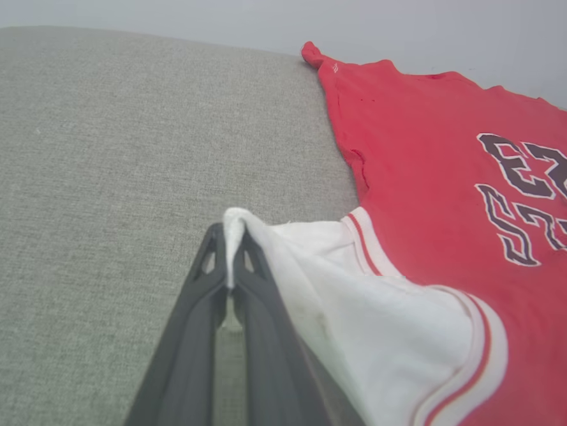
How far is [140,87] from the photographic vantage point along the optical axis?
0.26 metres

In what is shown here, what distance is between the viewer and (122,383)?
123 mm

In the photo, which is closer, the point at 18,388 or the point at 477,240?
the point at 18,388

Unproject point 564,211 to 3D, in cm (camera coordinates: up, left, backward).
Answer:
(0.2, -21.2, -25.7)

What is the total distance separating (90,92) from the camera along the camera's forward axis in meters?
0.24

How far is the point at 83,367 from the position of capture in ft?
0.40

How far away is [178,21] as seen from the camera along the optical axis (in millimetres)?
512

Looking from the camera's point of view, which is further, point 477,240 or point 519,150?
point 519,150

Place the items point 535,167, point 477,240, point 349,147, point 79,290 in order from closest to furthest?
point 79,290
point 477,240
point 349,147
point 535,167

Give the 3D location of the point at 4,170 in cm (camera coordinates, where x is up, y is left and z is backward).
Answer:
(2.6, 17.3, -16.8)

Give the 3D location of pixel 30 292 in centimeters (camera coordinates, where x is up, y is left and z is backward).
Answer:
(-3.8, 12.0, -13.2)

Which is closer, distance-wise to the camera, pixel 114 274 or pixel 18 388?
pixel 18 388

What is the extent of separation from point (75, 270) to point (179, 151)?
4.07 inches

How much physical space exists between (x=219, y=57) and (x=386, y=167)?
0.729 ft

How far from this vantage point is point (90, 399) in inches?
4.60

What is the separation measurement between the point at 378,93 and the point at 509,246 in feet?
0.63

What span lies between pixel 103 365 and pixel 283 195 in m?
0.14

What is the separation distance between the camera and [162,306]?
0.14 metres

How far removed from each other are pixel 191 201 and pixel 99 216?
0.174 ft

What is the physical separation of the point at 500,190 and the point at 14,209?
1.088ft

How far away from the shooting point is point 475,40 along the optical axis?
57.3 centimetres

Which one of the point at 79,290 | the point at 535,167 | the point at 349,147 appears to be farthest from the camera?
the point at 535,167

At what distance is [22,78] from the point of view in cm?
23.9
